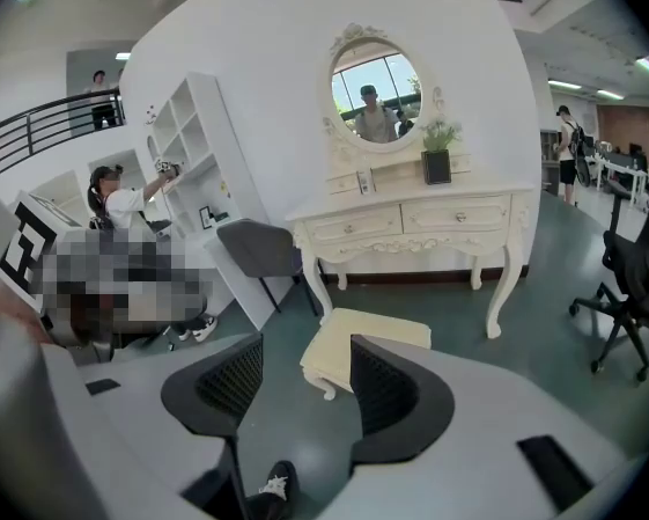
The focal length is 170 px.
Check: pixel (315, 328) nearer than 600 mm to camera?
No.

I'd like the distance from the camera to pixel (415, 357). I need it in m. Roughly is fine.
About 0.07 m.

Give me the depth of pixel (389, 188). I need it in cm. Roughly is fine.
Estimated at 70 cm.

